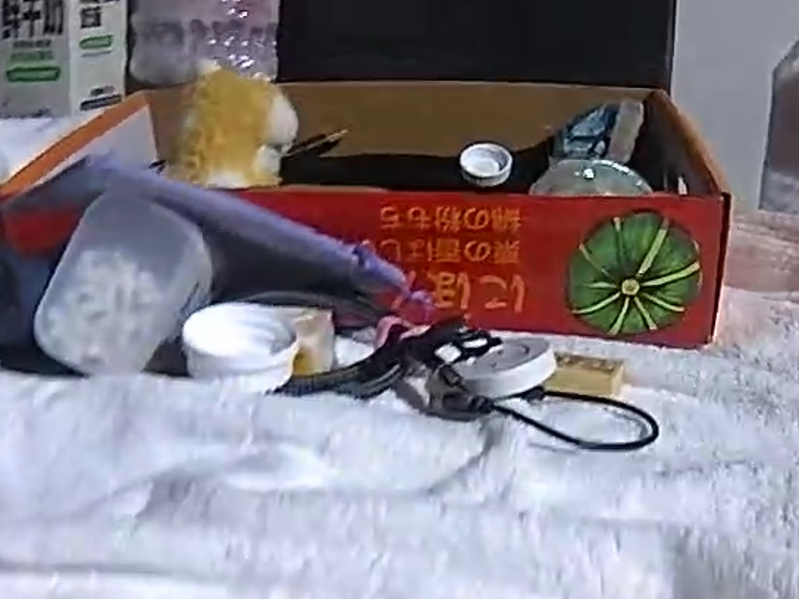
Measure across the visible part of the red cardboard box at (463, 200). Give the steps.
True size ≈ 18.2 cm
Opposite edges: (290, 186), (727, 222)
Apparent size = √((727 − 290)² + (222 − 186)²) = 438 px
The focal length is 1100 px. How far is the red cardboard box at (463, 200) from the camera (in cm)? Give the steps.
Depth = focal length × true size / apparent size = 1100 × 18.2 / 438 = 45.7 cm
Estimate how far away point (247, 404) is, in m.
0.354
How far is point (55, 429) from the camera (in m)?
0.357
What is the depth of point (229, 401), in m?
0.355
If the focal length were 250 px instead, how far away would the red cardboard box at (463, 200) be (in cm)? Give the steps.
Depth = focal length × true size / apparent size = 250 × 18.2 / 438 = 10.4 cm
